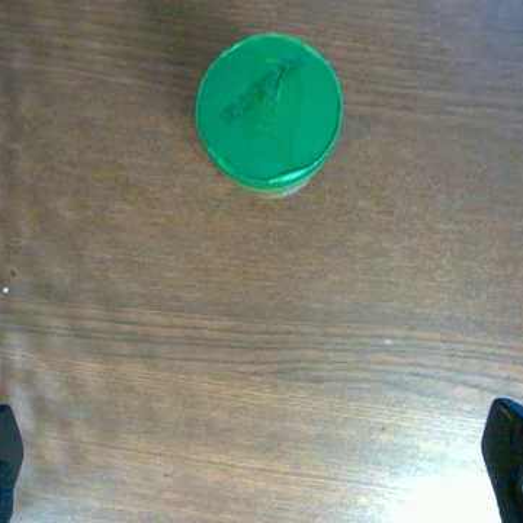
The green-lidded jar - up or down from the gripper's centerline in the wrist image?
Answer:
Looks like up.
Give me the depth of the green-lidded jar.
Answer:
Looks like 21.0 cm.
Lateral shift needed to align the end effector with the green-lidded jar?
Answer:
Approximately 0.7 cm right.
